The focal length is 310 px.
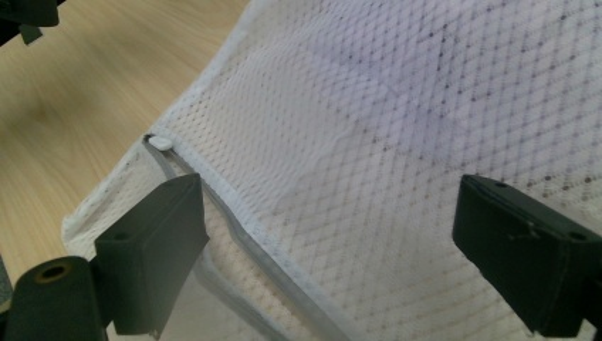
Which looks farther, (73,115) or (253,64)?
(73,115)

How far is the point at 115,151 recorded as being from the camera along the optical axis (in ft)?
0.78

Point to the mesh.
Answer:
(369,164)

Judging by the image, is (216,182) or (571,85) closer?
(571,85)

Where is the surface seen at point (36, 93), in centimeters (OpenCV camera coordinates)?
(-25.7, -7.5, 29.8)

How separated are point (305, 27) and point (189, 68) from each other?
107 mm

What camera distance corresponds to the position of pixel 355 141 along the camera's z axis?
0.583 feet

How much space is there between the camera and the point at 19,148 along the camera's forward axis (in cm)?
26.7

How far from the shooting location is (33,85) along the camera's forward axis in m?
0.30

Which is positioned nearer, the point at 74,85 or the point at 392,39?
the point at 392,39

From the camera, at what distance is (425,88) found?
0.555 ft

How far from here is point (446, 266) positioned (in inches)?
5.44

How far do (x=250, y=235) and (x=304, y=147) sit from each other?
6.1 cm

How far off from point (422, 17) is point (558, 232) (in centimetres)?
14.4

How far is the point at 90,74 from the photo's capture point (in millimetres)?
291

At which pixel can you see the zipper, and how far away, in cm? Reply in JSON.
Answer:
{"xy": [234, 220], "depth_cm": 18.1}

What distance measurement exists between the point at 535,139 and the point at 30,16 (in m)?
0.29

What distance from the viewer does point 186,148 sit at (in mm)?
221

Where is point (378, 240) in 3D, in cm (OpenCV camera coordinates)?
(3.9, 3.5, 15.3)
